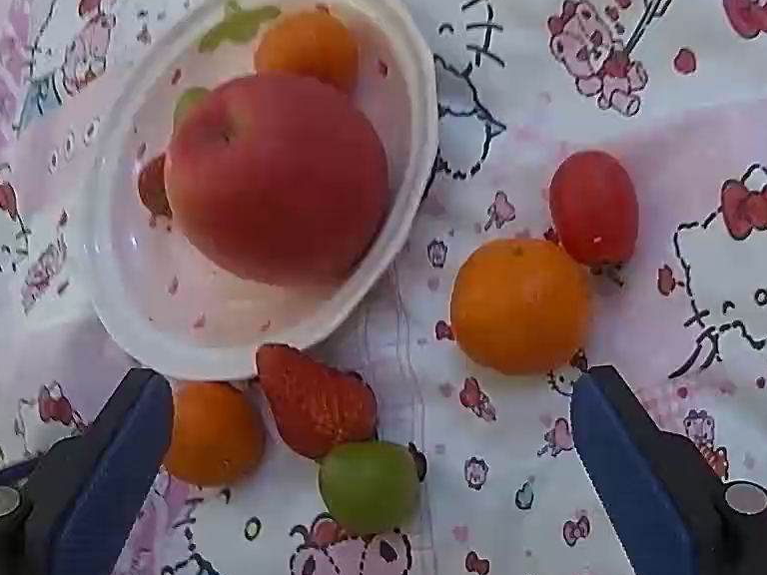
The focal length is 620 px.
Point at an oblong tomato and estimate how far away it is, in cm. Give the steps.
Pixel: (593, 207)
Edges: (583, 151), (605, 267)
Span in the image = sqrt((605 - 583)^2 + (267 - 151)^2) = 118 px
Physical span: about 3.6 cm
Depth = focal length * physical span / span in the image = 620 * 3.6 / 118 = 18.9 cm
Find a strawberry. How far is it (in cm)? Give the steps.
Pixel: (317, 399)
Edges: (268, 411), (360, 378)
Span in the image = sqrt((360 - 268)^2 + (411 - 378)^2) = 98 px
Physical span: about 3.4 cm
Depth = focal length * physical span / span in the image = 620 * 3.4 / 98 = 21.5 cm
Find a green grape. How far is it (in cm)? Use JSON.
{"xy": [372, 484], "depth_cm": 17.7}
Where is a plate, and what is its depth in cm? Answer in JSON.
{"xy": [117, 270], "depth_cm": 28.9}
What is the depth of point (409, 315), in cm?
22.1
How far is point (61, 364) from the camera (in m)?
0.284
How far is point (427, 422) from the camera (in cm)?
20.1
